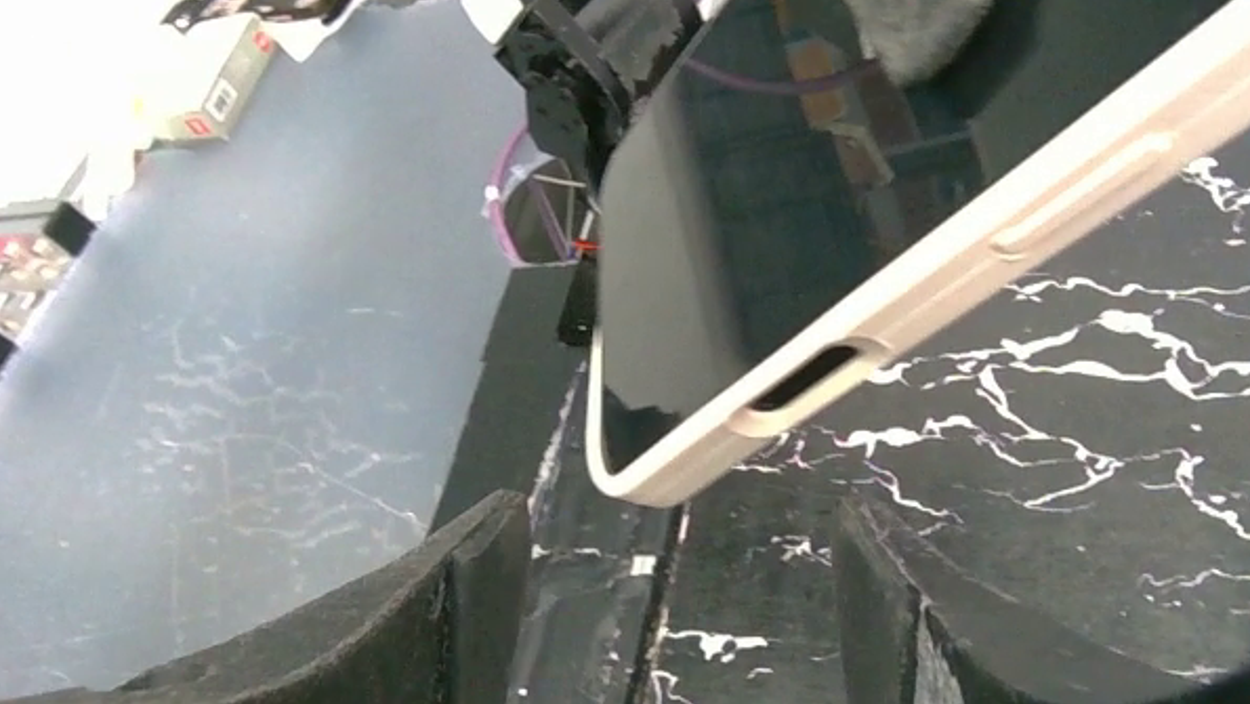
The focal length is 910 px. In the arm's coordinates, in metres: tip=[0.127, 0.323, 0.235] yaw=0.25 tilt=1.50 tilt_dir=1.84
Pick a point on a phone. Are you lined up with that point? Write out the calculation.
Phone: pixel (830, 202)
Going straight down, the gripper lands at: (676, 510)
Gap right in the picture ≈ 0.034 m
Gap up in the picture ≈ 0.005 m
Picture right, in the arm's axes = (cos(yaw), sin(yaw)) = (cos(0.25), sin(0.25)) = (0.969, 0.247)
Picture up, in the arm's axes = (-sin(yaw), cos(yaw)) = (-0.247, 0.969)
Move = gap right · picture right + gap up · picture up = 0.034 · (0.969, 0.247) + 0.005 · (-0.247, 0.969) = (0.032, 0.013) m
Target = tip + move = (0.127, 0.323) + (0.032, 0.013) = (0.159, 0.336) m
Length of the move = √(0.032² + 0.013²) = 0.035 m
Lined up (within 0.02 m)? 0.035 ≥ 0.02, so no
